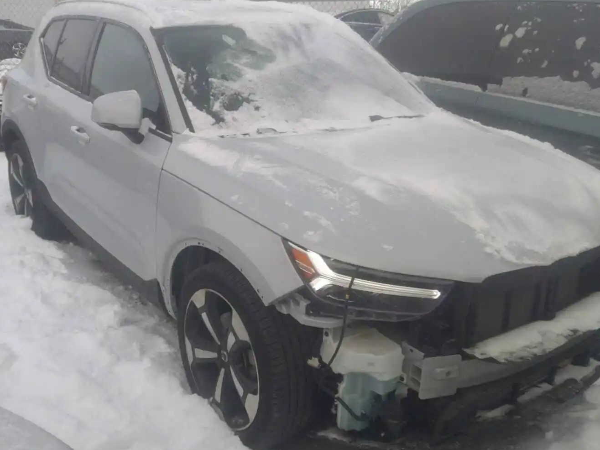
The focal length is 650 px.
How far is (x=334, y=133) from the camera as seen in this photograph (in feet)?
10.1

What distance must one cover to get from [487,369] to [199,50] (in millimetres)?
2024

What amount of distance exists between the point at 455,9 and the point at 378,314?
10.6 ft

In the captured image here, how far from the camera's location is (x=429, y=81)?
15.8 feet

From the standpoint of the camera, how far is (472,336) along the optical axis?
225 cm

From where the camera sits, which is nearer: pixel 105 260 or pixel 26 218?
pixel 105 260

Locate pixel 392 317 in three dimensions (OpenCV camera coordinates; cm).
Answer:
(30, 31, 219)

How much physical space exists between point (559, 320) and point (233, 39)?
2.07 metres

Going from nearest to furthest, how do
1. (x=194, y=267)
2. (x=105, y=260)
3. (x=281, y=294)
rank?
(x=281, y=294) → (x=194, y=267) → (x=105, y=260)

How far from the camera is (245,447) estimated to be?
2.65 metres

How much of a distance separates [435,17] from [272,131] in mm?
2425

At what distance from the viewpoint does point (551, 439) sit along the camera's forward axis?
2911mm

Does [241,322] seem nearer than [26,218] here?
Yes

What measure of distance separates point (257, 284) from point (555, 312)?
3.73 ft

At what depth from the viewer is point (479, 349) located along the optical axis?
2260 millimetres

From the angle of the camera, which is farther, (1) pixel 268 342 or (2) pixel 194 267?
(2) pixel 194 267

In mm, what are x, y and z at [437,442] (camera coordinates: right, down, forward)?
(493, 784, 2381)

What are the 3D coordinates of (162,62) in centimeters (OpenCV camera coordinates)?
(-67, -79, 312)

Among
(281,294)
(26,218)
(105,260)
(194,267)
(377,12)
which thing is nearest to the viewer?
(281,294)

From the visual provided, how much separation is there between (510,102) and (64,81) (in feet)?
9.32

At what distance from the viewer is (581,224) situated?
8.46 ft

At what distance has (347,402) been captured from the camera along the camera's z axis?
2.32 m

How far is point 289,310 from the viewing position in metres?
2.28
